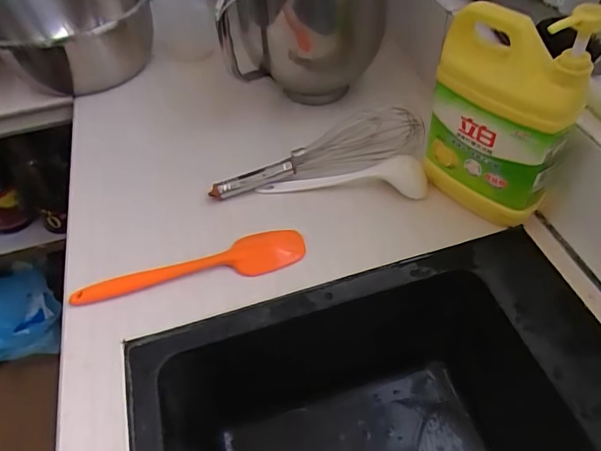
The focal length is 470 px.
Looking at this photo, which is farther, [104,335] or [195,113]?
[195,113]

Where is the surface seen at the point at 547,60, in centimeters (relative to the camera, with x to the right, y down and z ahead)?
(23.1, -15.4, 43.4)

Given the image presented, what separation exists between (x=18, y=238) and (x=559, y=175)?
1.246m

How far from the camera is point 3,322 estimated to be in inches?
56.25

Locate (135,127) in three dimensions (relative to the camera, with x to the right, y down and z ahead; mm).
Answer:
(-304, -181, 884)

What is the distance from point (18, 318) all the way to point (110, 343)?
1.125m

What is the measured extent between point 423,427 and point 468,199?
0.294 metres

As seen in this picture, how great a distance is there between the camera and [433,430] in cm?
59.4

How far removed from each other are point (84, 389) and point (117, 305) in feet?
0.298

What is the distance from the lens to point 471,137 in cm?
51.5

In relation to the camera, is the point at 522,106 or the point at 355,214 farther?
the point at 355,214

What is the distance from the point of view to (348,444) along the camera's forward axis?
23.88 inches

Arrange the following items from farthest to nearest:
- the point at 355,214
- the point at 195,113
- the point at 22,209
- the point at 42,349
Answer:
the point at 42,349 → the point at 22,209 → the point at 195,113 → the point at 355,214

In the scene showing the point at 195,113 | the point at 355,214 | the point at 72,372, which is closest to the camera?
the point at 72,372

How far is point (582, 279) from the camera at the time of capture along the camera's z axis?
1.719ft

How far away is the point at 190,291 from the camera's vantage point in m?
0.542

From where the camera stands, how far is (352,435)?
61.1 cm

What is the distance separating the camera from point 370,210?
623 mm

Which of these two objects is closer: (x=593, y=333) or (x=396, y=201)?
(x=593, y=333)

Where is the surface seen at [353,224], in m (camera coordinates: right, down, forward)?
(0.070, -0.002, 0.625)

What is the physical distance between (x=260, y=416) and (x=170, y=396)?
0.524ft

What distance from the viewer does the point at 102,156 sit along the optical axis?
885mm

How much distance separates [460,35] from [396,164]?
7.18 inches
